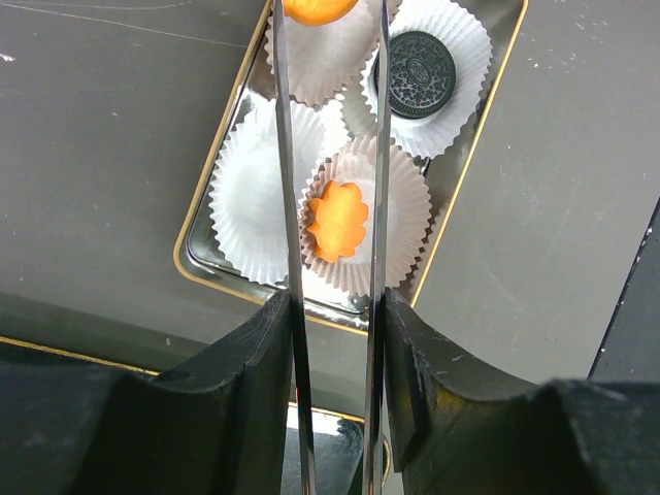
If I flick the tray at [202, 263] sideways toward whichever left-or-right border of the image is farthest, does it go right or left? right
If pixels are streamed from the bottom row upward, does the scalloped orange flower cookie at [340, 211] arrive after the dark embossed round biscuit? no
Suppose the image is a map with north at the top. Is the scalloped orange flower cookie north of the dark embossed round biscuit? no
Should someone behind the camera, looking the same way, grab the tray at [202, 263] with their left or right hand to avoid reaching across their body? left
